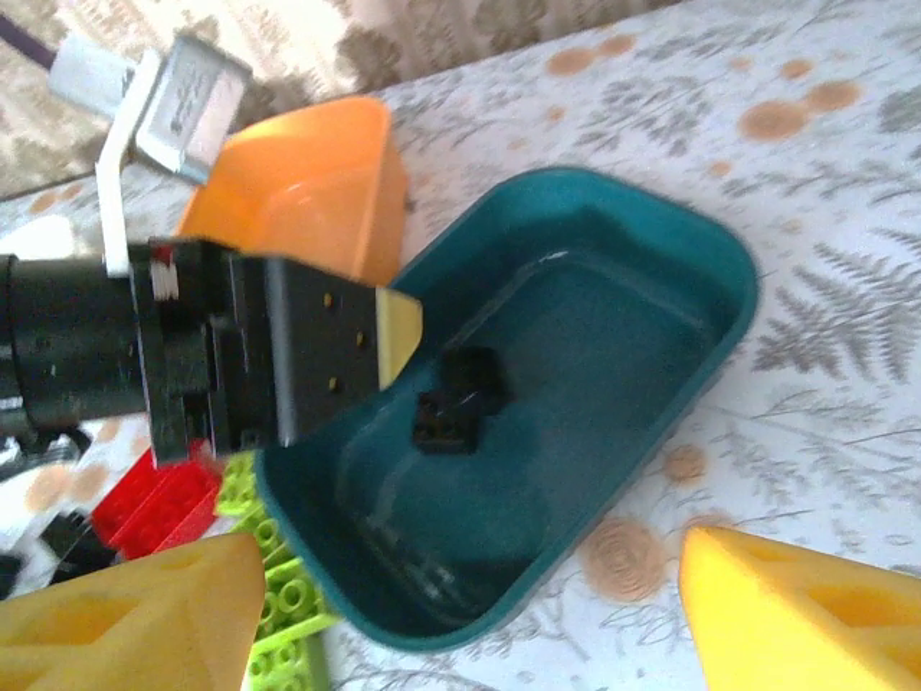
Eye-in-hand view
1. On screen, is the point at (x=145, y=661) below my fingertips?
yes
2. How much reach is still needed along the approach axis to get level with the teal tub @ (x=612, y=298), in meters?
about 0.247 meters
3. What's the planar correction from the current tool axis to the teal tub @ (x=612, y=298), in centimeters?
right: 8.9 centimeters and down: 4.6 centimeters
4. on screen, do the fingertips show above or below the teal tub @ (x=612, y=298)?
below
